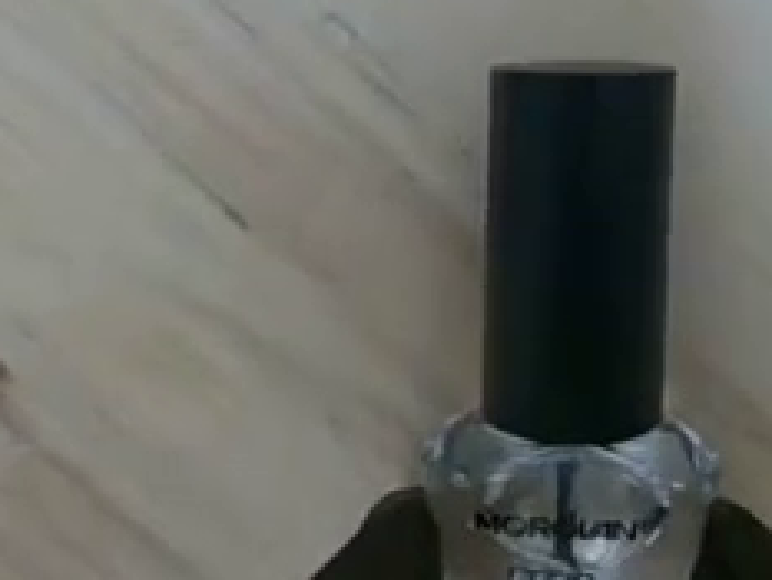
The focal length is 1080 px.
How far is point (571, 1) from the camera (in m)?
0.10
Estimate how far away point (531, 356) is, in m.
0.09
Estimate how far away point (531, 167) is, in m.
0.08
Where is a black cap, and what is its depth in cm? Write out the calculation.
Location: (581, 117)
Endpoints: (571, 443), (583, 65)
Span in the image = sqrt((583 - 571)^2 + (443 - 65)^2) = 378 px
Actual span: about 3.0 cm
Distance from the camera = focal length * actual span / span in the image = 1080 * 3.0 / 378 = 8.6 cm
